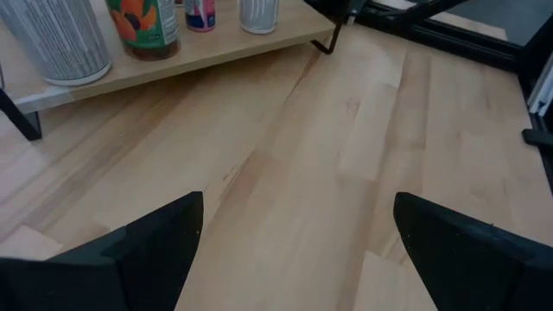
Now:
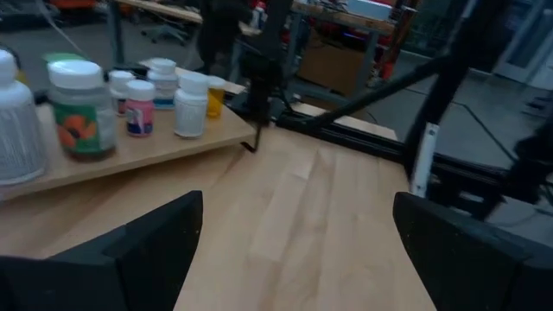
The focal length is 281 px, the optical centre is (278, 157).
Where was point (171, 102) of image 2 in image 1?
out of view
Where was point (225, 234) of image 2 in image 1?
[309, 147]
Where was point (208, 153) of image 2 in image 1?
[279, 54]
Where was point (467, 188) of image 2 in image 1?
out of view
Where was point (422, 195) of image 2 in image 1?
[543, 114]
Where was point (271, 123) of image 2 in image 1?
[350, 18]
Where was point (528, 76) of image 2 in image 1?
out of view
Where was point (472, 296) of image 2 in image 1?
on the gripper
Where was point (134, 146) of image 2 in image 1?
[196, 42]
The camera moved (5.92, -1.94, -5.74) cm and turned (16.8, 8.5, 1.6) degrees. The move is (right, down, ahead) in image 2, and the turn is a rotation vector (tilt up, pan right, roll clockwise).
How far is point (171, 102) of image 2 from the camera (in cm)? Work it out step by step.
In image 1: out of view, so can't triangulate
Depth by eye ≈ 51.3 cm
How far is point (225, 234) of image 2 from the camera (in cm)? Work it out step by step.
In image 1: (309, 147)
Lens distortion: small
Corrected for the turn = (309, 147) rotated by (-16.8, -8.5, -1.6) degrees = (268, 231)
Shift in x = 268 - 225 = 43 px
Pixels from centre = 268 - 278 = -10 px
Depth = (focal length × move right - pixels from centre × move ahead) / shift = (281 × 5.92 - (-10) × (-5.74)) / 43 = (1663.52 - 57.4) / 43 = 1606.12 / 43 = 37.4 cm
